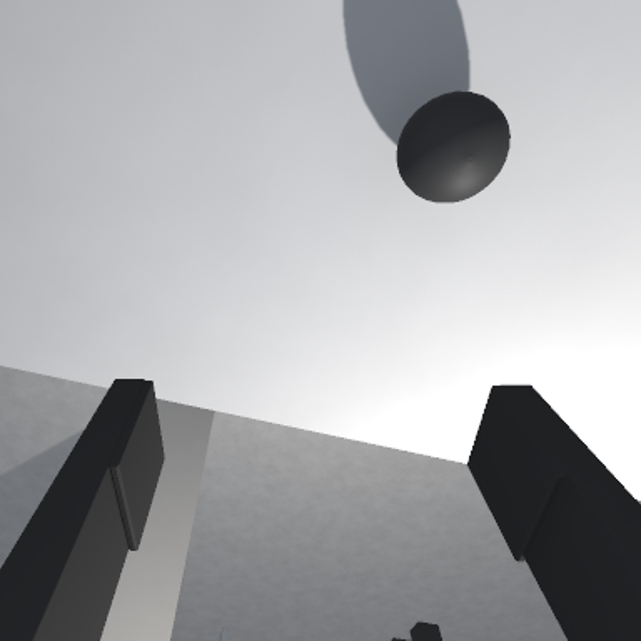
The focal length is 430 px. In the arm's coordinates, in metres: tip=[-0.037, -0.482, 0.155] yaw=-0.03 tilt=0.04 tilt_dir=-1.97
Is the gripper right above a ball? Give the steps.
Ball: pixel (453, 147)
Spot straight below the gripper: (297, 225)
Offset right in the image ≈ 0.051 m
Offset up in the image ≈ 0.041 m
Image right, in the arm's axes = (cos(yaw), sin(yaw)) = (cos(-0.03), sin(-0.03)) = (1.000, -0.030)
Image up, in the arm's axes = (-sin(yaw), cos(yaw)) = (0.030, 1.000)
Move = offset right * image right + offset up * image up = 0.051 * (1.000, -0.030) + 0.041 * (0.030, 1.000) = (0.052, 0.039) m
Target = tip + move = (-0.037, -0.482) + (0.052, 0.039) = (0.015, -0.443) m
Length of the move = sqrt(0.052^2 + 0.039^2) = 0.065 m
Lined up (within 0.02 m)? 0.065 >= 0.02, so no
